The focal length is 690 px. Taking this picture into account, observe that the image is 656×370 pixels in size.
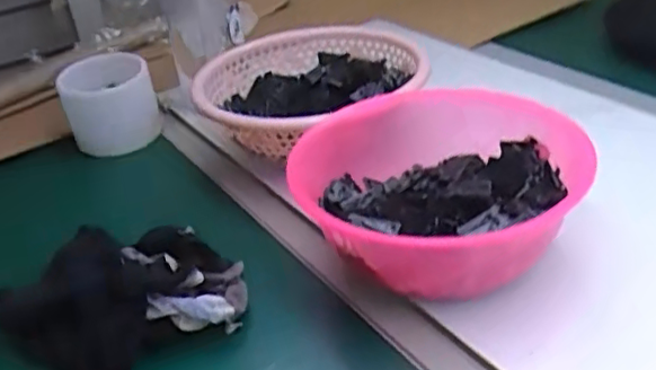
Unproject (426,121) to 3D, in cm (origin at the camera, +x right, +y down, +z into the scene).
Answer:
(7.5, -4.8, 52.6)

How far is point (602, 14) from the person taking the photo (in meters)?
0.771

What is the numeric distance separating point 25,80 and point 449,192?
0.552 meters

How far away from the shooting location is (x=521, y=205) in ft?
1.423

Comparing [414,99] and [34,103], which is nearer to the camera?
[414,99]

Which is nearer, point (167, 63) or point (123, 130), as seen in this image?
point (123, 130)

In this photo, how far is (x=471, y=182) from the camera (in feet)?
1.592

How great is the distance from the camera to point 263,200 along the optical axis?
0.586m

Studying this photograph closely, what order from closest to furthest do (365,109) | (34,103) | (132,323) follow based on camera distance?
1. (132,323)
2. (365,109)
3. (34,103)

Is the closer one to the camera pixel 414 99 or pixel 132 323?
pixel 132 323

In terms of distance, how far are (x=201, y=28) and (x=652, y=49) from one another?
475 mm

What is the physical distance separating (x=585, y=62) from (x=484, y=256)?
44.0 cm

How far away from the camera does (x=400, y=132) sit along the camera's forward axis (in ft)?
1.725

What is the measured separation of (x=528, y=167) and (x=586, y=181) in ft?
0.229

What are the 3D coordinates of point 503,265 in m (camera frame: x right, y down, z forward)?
(0.103, 0.047, 0.409)

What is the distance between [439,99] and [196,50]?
13.31 inches

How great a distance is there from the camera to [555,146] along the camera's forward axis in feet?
1.539

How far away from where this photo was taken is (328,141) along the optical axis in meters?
0.505

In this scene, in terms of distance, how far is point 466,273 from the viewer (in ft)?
1.313

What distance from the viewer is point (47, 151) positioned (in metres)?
0.671

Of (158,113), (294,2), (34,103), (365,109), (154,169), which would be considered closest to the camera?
(365,109)

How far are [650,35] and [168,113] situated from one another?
0.516 metres

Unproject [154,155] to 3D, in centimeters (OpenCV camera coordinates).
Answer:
(-15.8, -2.7, 63.4)
